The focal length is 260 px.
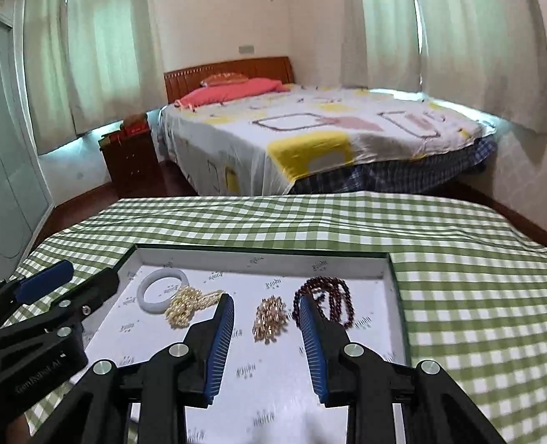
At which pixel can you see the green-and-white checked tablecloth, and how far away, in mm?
(475,302), 218 mm

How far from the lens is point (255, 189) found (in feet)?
1.942

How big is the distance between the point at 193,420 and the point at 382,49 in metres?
2.058

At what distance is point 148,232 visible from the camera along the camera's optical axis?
0.412 m

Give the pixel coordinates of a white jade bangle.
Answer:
(162, 290)

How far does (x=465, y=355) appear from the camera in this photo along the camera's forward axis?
170 millimetres

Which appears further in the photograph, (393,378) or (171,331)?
(171,331)

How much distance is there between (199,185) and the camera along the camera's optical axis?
47.01 inches

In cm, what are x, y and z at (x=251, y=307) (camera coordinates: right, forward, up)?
(-2.3, 25.9, -9.0)

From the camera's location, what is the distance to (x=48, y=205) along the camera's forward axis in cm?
180.1

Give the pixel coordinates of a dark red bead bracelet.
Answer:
[327,298]

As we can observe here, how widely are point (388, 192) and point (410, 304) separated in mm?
539

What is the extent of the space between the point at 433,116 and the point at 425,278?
3.589ft

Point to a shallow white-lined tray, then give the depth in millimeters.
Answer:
(262,255), 290 millimeters

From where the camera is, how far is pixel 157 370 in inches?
2.41

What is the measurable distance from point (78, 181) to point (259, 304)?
258.9 centimetres

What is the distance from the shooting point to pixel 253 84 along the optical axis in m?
2.003

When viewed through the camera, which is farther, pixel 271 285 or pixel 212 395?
pixel 271 285

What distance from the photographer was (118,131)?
1768 millimetres

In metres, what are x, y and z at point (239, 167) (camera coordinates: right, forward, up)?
(-0.088, 0.656, 0.144)

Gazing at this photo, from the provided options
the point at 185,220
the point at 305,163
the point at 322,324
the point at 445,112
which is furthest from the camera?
the point at 445,112
